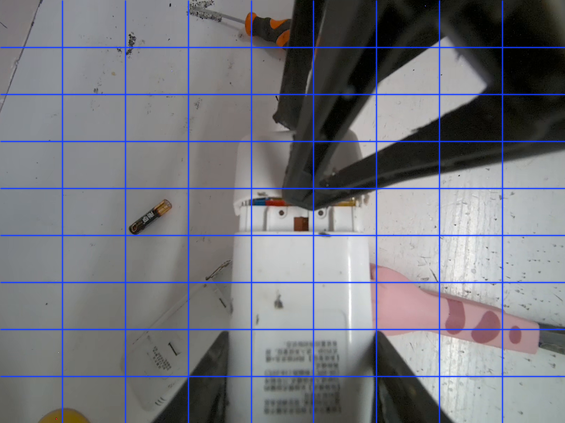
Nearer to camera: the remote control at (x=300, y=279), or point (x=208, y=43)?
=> the remote control at (x=300, y=279)
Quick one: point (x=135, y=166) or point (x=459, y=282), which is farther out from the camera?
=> point (x=135, y=166)
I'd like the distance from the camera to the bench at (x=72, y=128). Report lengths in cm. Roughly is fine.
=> about 28 centimetres
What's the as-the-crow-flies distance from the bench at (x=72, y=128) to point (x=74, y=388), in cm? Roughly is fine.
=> about 25 centimetres
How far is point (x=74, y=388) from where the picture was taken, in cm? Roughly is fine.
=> about 24 centimetres
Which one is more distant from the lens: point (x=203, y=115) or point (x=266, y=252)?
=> point (x=203, y=115)
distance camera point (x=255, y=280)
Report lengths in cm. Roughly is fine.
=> about 9 centimetres
